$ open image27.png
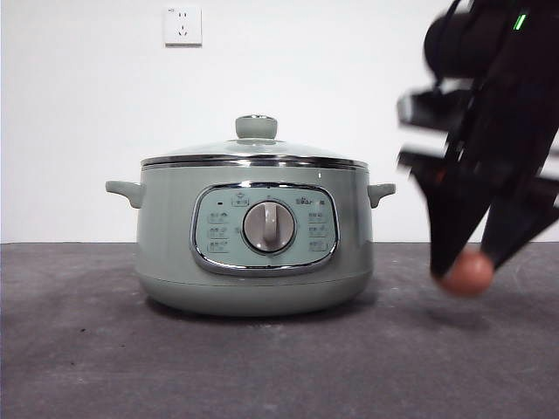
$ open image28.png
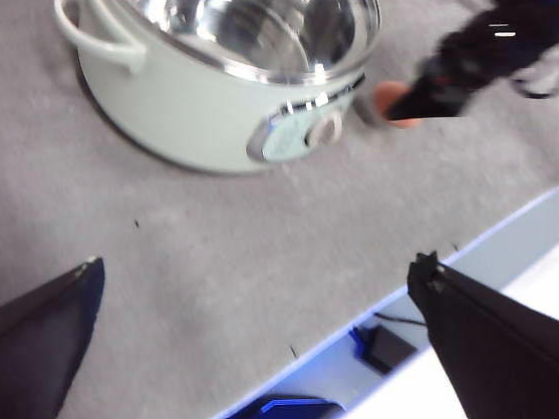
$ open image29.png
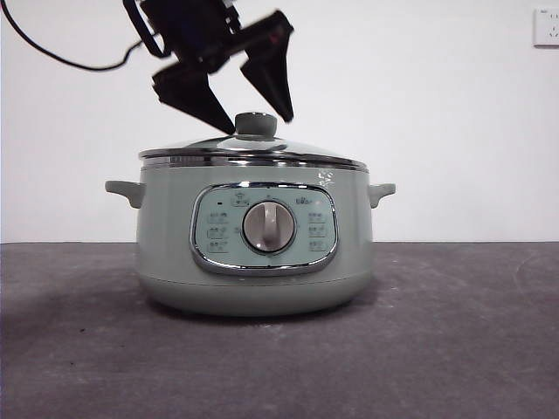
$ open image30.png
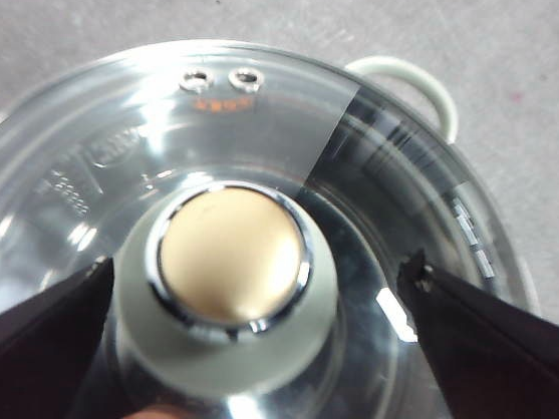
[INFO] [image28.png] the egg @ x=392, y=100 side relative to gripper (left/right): Right
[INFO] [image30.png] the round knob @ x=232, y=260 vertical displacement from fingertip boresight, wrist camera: Up by 0.3 in
